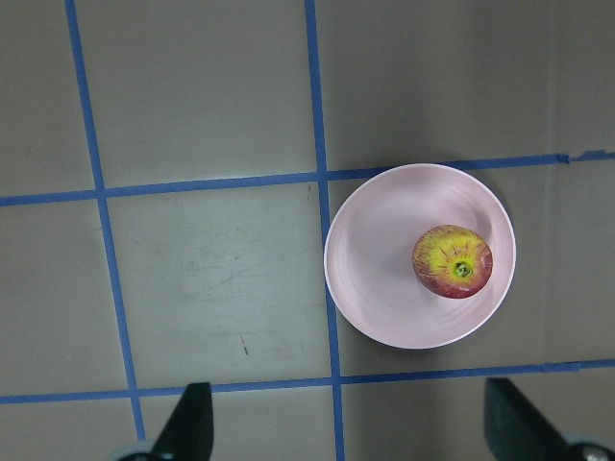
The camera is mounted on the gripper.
point column 197, row 237 z-depth = 49 centimetres.
estimated 3D distance, point column 197, row 237 to point column 174, row 220 = 3 centimetres.
depth of point column 355, row 198 = 45 centimetres.
distance from camera to point column 243, row 154 = 47 centimetres.
point column 526, row 376 distance to camera = 52 centimetres.
point column 602, row 197 observed depth = 48 centimetres.
point column 47, row 209 depth value = 49 centimetres.
